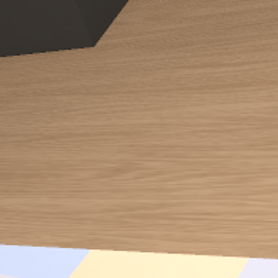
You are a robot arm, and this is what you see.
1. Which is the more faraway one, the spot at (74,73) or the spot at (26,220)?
the spot at (74,73)
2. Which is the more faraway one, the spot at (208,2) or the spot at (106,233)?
the spot at (208,2)
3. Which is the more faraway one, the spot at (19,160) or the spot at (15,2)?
the spot at (15,2)
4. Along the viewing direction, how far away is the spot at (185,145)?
1.87 m
